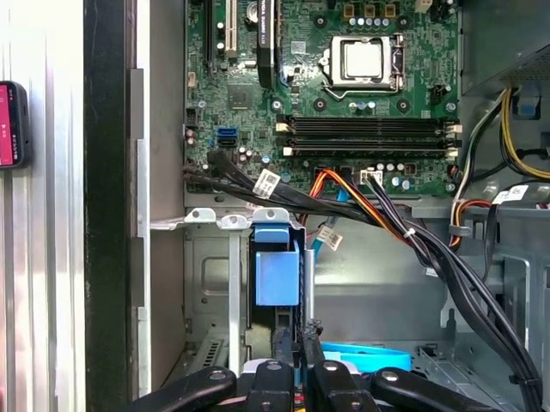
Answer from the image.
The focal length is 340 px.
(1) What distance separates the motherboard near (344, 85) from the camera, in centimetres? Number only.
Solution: 30.0
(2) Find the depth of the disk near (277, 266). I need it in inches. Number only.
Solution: 6.5
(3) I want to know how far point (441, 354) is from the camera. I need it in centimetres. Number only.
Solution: 31.7
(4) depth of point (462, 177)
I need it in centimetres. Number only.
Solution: 29.9
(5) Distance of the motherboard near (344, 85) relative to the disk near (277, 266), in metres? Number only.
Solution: 0.202
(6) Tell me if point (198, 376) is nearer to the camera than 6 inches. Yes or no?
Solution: Yes.
